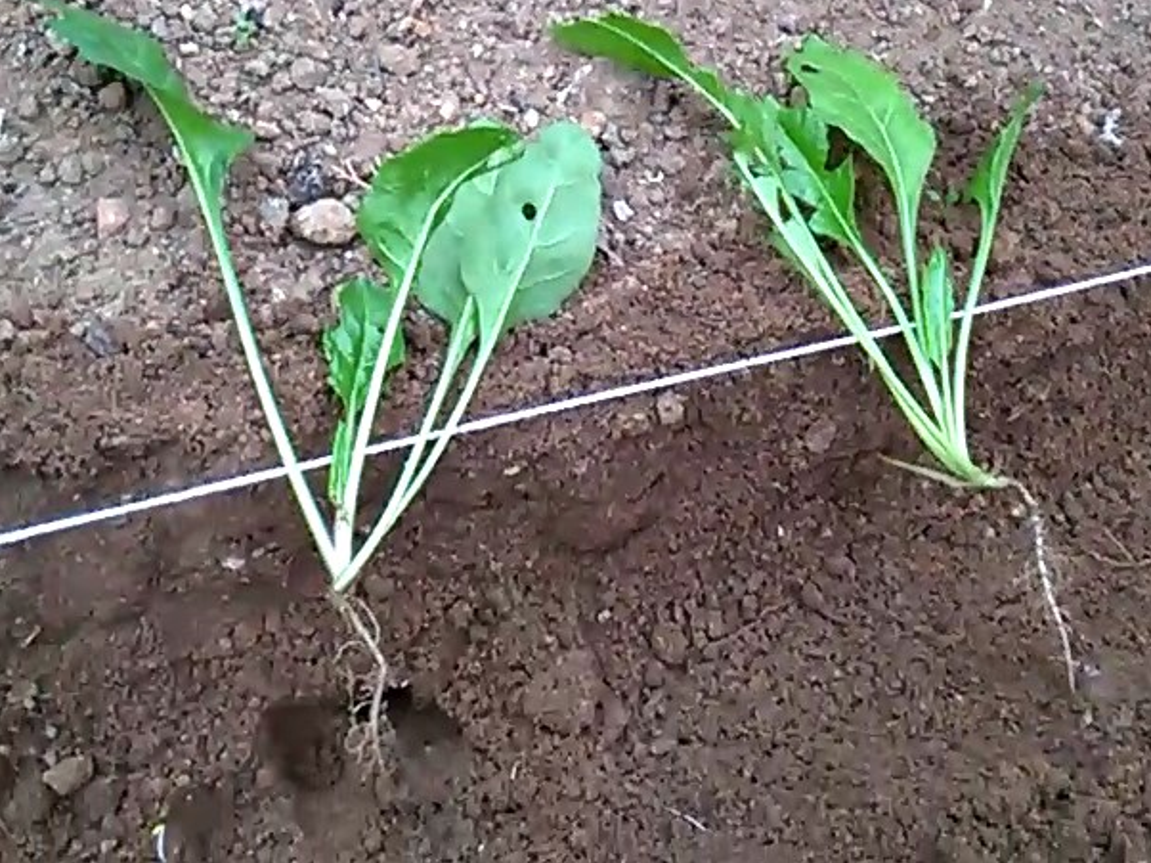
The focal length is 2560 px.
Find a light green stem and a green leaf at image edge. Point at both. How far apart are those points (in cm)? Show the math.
Light green stem: pixel (253, 347), depth ≈ 84.3 cm
Green leaf at image edge: pixel (157, 83), depth ≈ 85.7 cm
Difference in the image plane ≈ 9.5 cm
Depth difference = 85.7 − 84.3 = 1.4 cm
Total distance = √(difference in the image plane² + depth difference²) = √(9.5² + 1.4²) = 9.6 cm
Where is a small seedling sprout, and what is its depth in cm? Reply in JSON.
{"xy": [425, 249], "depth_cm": 86.3}
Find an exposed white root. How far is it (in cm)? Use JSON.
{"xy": [1046, 578], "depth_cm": 87.6}
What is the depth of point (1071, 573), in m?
0.888
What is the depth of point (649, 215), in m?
0.901
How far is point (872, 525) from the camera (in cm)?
89.4
